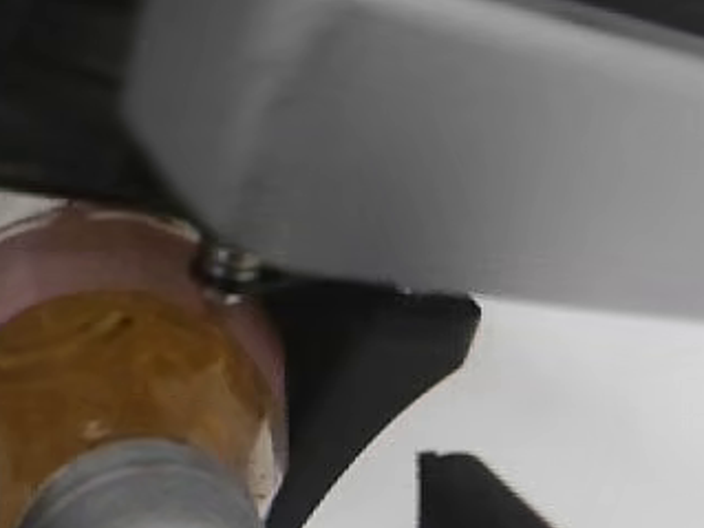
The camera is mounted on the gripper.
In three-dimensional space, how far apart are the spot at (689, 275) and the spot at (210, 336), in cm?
7.2
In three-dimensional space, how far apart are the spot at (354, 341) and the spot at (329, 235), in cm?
8.4
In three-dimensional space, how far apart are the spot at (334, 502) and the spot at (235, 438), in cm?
22.2
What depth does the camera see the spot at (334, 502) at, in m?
0.356
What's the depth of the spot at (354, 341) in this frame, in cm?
15.8
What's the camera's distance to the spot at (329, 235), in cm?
7.5
